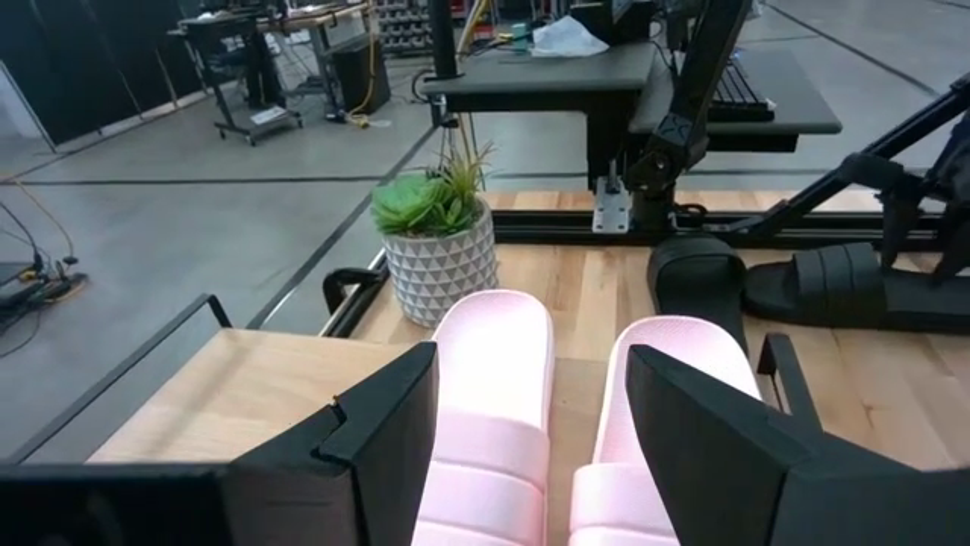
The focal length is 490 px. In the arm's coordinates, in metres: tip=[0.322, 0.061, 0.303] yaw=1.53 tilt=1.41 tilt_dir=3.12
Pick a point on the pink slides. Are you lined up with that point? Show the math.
Pink slides: pixel (493, 381)
Spot straight below the gripper: below the image
Gap right in the image ≈ -0.021 m
Gap up in the image ≈ 0.127 m
Image right, in the arm's axes = (cos(yaw), sin(yaw)) = (cos(1.53), sin(1.53)) = (0.041, 0.999)
Image up, in the arm's axes = (-sin(yaw), cos(yaw)) = (-0.999, 0.041)
Move = gap right × image right + gap up × image up = -0.021 × (0.041, 0.999) + 0.127 × (-0.999, 0.041) = (-0.128, -0.016) m
Target = tip + move = (0.322, 0.061) + (-0.128, -0.016) = (0.194, 0.045) m
Length of the move = √((-0.128)² + (-0.016)²) = 0.129 m
Lined up (within 0.02 m)? 0.129 ≥ 0.02, so no
